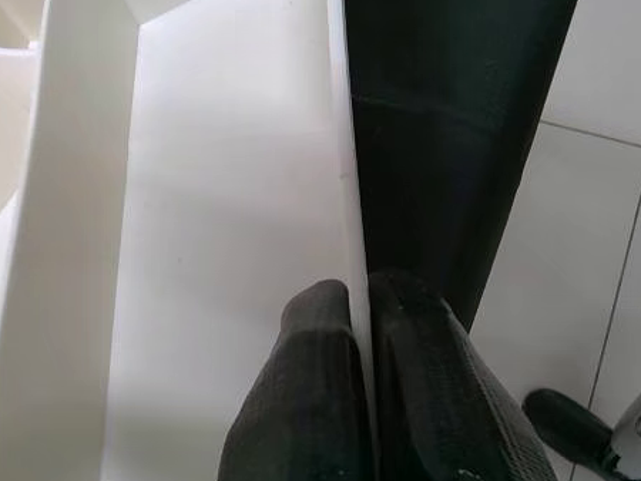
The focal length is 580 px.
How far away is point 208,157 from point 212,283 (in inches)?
1.63

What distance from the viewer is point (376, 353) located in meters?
0.08

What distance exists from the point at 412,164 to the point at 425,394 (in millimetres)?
109

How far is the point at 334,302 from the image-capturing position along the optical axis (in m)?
0.08

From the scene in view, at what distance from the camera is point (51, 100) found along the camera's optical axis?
0.15 meters

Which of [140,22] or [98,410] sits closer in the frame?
[98,410]

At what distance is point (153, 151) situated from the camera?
0.18 metres

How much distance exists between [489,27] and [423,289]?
0.427 feet

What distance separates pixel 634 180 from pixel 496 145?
0.82 meters

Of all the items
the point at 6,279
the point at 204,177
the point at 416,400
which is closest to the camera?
the point at 416,400

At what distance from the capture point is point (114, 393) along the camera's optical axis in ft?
0.48

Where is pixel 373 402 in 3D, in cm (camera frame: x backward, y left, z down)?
(-7.4, -0.7, 2.1)

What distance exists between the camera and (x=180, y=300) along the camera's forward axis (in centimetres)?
15.4

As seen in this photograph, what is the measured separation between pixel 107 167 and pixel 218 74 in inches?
1.81

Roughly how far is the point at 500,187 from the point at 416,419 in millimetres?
120

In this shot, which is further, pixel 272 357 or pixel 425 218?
pixel 425 218

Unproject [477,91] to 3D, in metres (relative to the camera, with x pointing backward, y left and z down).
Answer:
(-0.174, -0.046, -0.044)

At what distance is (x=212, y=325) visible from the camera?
149mm

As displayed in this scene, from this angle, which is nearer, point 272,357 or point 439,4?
point 272,357

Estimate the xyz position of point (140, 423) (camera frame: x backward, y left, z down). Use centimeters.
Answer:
(-14.1, 4.4, 4.5)

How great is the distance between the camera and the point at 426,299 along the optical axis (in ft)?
0.26

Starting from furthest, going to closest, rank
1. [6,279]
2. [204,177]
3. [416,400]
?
[204,177] > [6,279] > [416,400]

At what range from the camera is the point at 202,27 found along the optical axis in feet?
0.64
